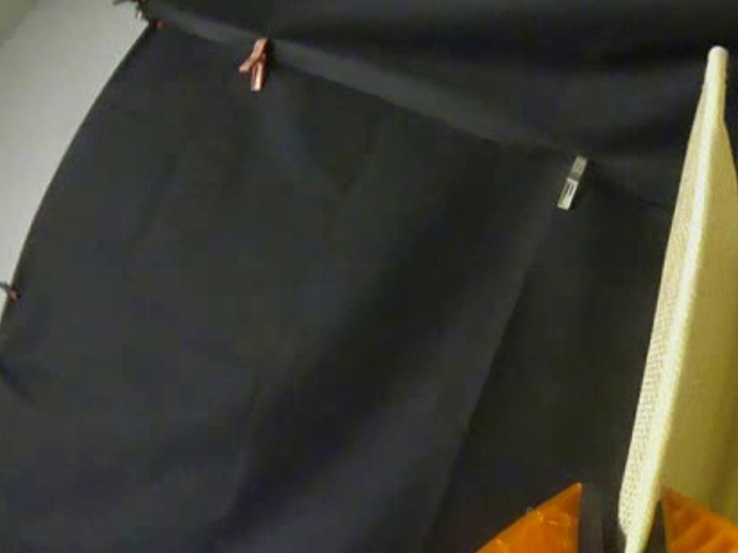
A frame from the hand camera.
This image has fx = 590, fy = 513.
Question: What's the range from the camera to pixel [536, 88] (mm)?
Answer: Maybe 928 mm.

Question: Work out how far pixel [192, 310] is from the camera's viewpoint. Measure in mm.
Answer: About 1099 mm.

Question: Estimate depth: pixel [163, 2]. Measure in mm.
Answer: It's about 1224 mm away.

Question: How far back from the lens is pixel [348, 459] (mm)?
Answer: It's 979 mm away.

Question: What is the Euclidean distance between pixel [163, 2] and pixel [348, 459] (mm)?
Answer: roughly 1196 mm

